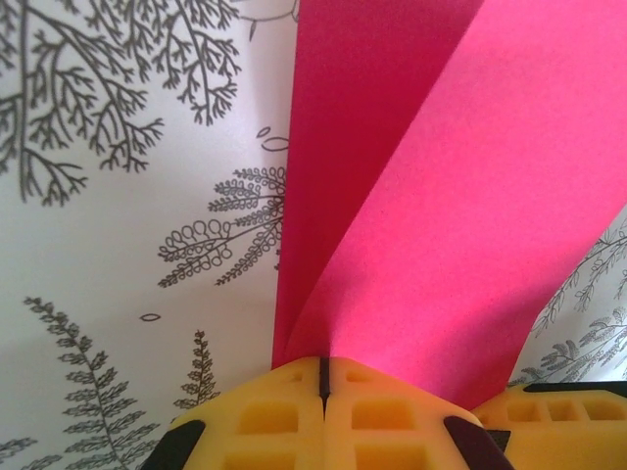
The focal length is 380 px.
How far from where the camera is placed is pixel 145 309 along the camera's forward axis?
2.71 inches

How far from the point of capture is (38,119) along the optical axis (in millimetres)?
53

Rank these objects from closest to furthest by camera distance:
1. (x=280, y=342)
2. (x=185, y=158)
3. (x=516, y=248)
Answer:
(x=185, y=158) → (x=280, y=342) → (x=516, y=248)

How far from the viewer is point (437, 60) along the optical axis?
0.081m

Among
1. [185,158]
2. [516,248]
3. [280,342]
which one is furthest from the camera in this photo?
[516,248]

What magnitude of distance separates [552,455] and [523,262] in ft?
0.200

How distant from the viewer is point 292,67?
6.8 centimetres

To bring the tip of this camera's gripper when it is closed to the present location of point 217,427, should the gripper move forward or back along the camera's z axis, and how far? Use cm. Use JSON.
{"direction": "back", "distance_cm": 3.3}

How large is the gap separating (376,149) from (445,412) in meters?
0.052

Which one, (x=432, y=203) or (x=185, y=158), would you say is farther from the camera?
(x=432, y=203)

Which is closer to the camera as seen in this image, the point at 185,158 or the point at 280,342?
the point at 185,158

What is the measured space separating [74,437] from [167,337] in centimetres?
2.4

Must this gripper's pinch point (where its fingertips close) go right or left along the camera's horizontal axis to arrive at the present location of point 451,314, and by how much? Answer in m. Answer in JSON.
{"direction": "right", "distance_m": 0.037}

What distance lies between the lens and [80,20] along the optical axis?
52 mm

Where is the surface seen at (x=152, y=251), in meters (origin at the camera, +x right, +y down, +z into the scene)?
(-0.029, 0.003, 0.066)

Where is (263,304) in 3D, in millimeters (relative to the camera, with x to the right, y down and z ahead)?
(-11, 14, 80)

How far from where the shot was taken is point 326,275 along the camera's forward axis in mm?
85

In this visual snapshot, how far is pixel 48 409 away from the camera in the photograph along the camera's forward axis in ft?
0.217

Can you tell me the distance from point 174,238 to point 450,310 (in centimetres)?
8.0

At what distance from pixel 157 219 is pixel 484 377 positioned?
0.121 metres

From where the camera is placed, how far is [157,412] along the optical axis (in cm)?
7.7

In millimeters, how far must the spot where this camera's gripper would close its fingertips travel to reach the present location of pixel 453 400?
60

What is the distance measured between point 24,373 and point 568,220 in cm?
15.1

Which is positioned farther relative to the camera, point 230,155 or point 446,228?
point 446,228

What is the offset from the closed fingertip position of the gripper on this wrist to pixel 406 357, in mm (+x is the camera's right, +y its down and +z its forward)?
(24, 0, 15)

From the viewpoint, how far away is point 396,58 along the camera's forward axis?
0.251 ft

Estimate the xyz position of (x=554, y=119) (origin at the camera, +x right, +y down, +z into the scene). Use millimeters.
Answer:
(66, -32, 105)
